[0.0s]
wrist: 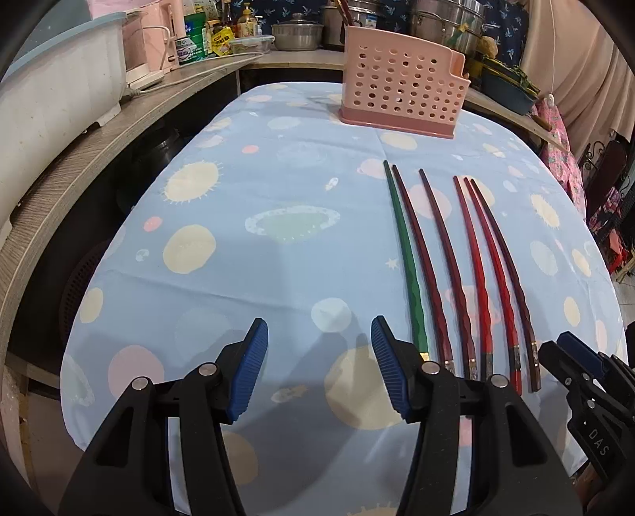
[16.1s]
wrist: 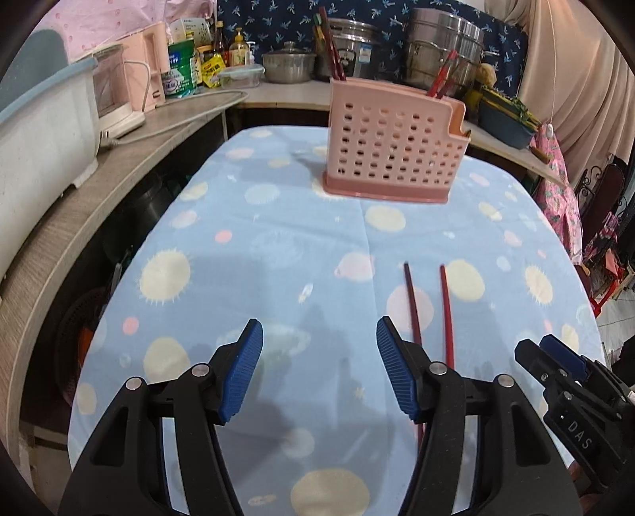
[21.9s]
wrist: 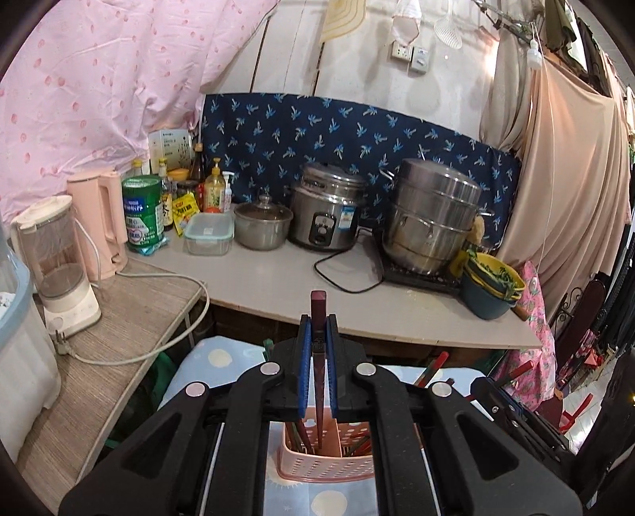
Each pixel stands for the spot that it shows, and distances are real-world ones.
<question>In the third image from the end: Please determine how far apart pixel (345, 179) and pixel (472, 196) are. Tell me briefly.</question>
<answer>Roughly 14.3 cm.</answer>
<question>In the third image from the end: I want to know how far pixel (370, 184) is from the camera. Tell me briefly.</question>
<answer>I'd say 22.3 cm.</answer>
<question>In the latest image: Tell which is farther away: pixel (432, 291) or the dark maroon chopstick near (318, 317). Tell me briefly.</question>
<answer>I'd go with pixel (432, 291).</answer>
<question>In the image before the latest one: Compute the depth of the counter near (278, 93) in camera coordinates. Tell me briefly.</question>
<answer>About 55.6 cm.</answer>
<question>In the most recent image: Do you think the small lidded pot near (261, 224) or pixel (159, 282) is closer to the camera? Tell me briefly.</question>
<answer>That would be pixel (159, 282).</answer>
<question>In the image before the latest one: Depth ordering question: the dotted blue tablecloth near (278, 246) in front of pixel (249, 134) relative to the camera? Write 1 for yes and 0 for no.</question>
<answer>1</answer>
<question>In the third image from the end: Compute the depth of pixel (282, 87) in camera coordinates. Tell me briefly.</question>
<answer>42.4 cm.</answer>
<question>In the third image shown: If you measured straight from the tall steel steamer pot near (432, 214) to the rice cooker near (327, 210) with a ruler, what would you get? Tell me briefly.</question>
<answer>Somewhere around 30.7 cm.</answer>
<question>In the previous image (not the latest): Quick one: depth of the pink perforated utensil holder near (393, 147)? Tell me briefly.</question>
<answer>Its depth is about 26.0 cm.</answer>
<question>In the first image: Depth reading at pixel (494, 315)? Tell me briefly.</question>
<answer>Maybe 14.8 cm.</answer>
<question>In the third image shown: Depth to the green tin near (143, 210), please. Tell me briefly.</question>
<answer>It's 51.8 cm away.</answer>
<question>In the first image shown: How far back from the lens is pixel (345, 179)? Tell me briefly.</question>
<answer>Around 22.6 cm.</answer>
